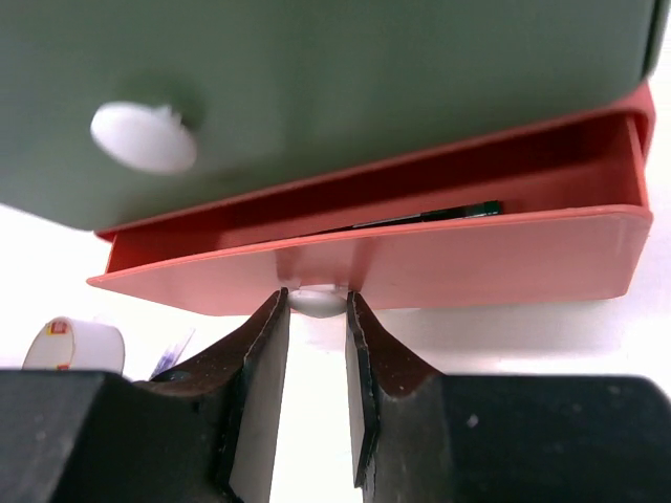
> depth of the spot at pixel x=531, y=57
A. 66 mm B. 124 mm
A
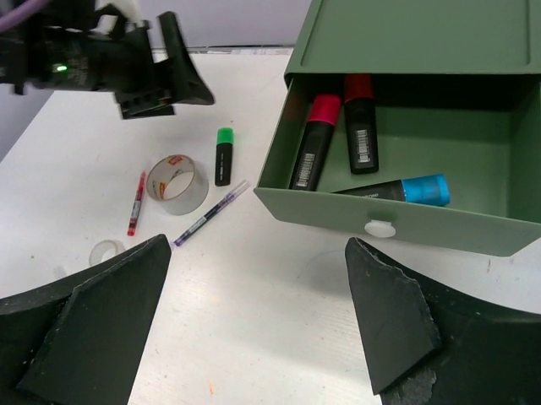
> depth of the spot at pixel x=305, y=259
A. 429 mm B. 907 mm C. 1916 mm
A
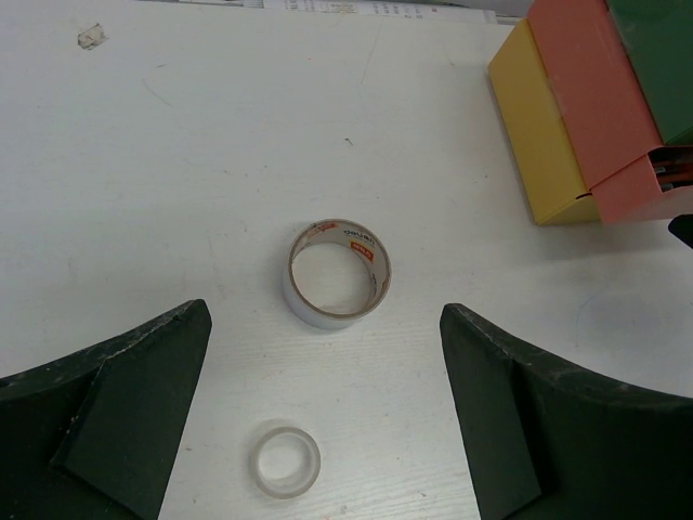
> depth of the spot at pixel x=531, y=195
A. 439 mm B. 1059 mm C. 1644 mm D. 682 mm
A
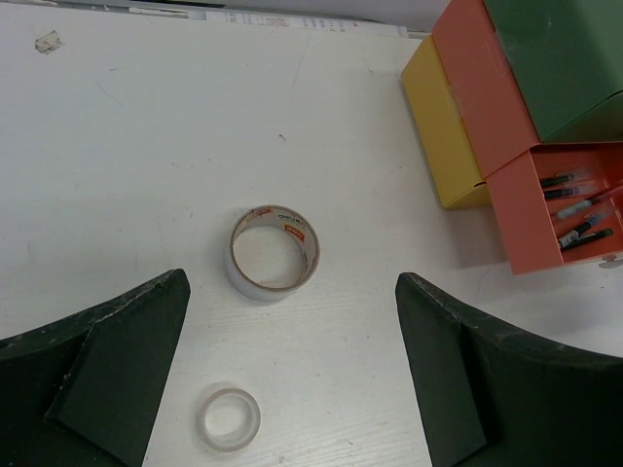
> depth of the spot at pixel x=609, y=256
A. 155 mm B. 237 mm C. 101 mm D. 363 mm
D
